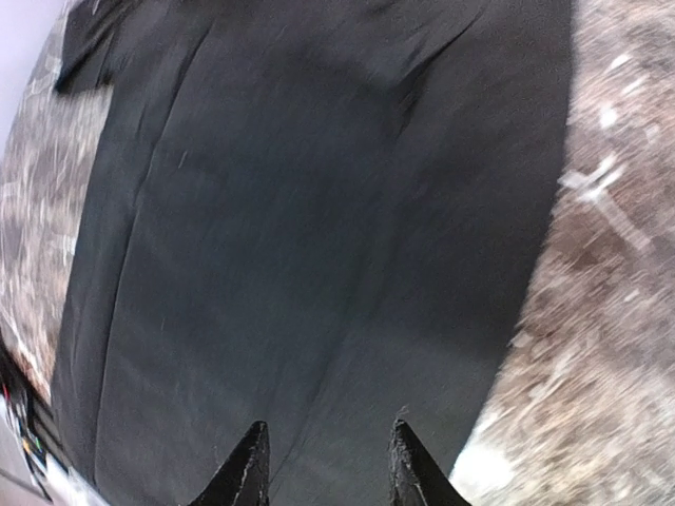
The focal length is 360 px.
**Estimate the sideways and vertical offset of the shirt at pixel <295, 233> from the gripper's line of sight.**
0.019 metres left / 0.009 metres up

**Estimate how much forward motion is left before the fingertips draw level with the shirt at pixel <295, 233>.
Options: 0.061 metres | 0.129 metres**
0.129 metres

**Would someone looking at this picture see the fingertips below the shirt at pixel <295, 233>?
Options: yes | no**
yes

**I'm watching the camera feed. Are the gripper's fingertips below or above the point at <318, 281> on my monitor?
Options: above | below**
below

